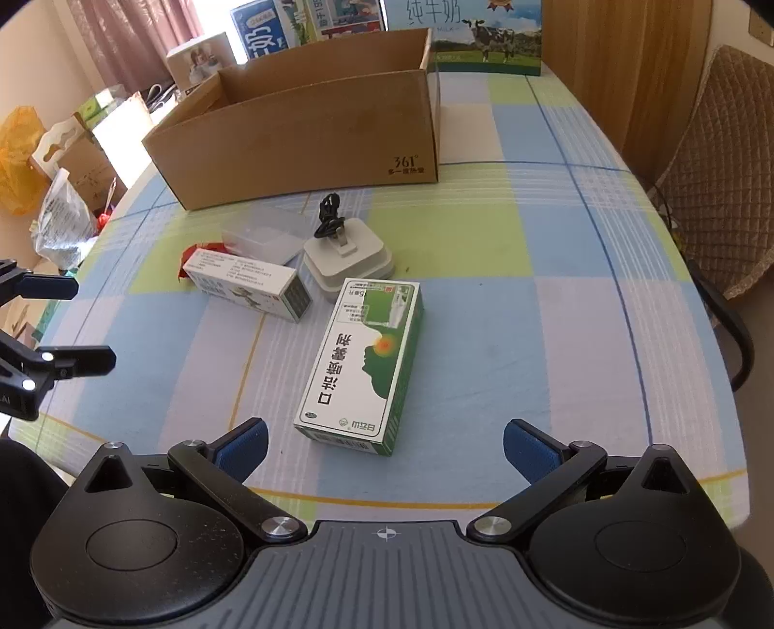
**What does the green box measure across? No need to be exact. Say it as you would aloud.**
Sixty-two millimetres

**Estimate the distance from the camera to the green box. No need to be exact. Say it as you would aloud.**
Two hundred twenty-five millimetres

